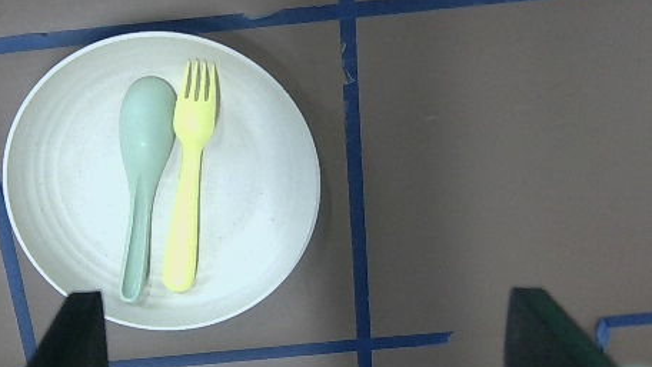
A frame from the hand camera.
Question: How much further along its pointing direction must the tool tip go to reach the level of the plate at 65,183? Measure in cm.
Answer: 28.3cm

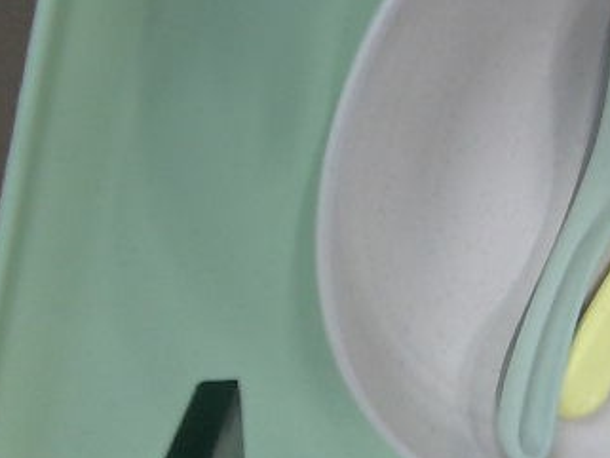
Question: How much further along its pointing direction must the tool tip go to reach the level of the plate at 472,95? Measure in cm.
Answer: 7.2cm

